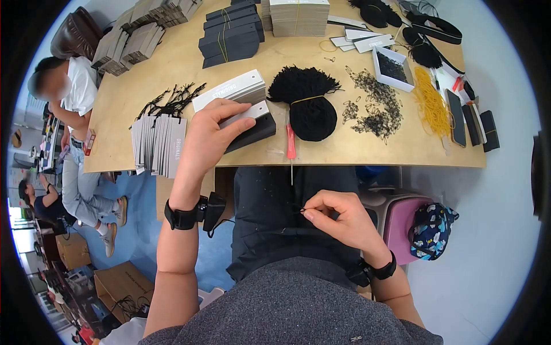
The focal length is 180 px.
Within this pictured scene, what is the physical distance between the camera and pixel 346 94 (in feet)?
1.019

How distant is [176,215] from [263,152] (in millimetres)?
182

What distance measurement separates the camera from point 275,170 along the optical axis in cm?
52.9

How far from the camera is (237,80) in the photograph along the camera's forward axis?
26.2 centimetres

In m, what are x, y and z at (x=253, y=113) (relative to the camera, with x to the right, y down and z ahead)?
(-0.036, -0.096, 0.256)

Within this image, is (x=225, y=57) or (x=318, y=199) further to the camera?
(x=225, y=57)

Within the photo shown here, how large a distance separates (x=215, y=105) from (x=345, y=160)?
0.237 metres

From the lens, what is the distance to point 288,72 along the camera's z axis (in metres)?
0.296

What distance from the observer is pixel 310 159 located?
30.8 cm

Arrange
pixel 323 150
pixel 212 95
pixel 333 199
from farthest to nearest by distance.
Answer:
pixel 323 150 → pixel 212 95 → pixel 333 199

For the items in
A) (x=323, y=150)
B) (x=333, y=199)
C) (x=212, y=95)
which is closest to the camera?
(x=333, y=199)

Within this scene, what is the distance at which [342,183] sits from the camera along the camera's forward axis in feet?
1.372

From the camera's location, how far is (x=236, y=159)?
1.048ft

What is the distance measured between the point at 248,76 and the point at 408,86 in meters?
0.348

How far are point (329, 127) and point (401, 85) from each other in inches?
8.82

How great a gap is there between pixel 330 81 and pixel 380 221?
0.545 m

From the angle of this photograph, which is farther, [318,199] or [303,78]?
[303,78]

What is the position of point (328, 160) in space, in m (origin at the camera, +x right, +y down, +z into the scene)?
(0.093, -0.029, 0.306)

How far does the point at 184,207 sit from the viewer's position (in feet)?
0.721

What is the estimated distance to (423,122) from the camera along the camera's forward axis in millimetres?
288

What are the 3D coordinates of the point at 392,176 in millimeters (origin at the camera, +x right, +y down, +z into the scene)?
(734, 0, 948)

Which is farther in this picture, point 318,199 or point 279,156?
point 279,156

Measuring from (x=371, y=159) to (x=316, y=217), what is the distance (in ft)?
0.527
